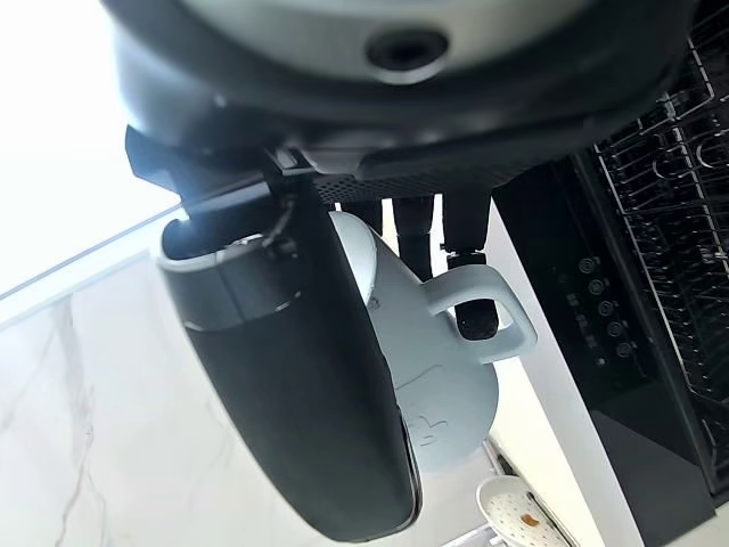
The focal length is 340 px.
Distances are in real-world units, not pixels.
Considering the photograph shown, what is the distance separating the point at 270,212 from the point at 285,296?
16 millimetres

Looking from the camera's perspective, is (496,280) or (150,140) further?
(496,280)

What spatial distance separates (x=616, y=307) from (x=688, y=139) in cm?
19.1

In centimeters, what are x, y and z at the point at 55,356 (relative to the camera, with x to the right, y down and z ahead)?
(-69.4, 15.9, 77.7)

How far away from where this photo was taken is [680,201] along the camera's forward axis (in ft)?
1.224

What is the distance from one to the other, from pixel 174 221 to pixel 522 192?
14.00 inches

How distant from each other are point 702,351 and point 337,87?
0.524m

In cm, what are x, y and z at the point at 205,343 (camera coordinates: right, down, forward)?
(-3.3, 1.2, 7.2)

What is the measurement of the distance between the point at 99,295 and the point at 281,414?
2.965 ft

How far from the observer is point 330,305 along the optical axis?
73 mm

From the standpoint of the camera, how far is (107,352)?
77.9 cm

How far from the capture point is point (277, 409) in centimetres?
7.7

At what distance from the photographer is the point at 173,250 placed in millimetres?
68

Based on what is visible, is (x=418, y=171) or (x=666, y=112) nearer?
(x=418, y=171)

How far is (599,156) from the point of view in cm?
36.4

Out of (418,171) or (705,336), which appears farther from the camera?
(705,336)

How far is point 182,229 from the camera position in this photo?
0.068 m

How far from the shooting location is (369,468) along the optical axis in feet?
0.275

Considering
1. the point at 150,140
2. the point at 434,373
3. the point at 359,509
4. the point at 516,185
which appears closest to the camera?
the point at 150,140

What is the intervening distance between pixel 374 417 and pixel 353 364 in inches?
0.59

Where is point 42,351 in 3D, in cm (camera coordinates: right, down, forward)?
(-72.2, 14.9, 77.6)

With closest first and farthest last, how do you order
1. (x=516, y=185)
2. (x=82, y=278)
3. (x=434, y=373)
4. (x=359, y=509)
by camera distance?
(x=359, y=509) → (x=434, y=373) → (x=516, y=185) → (x=82, y=278)

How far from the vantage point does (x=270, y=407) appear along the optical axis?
7.7 centimetres
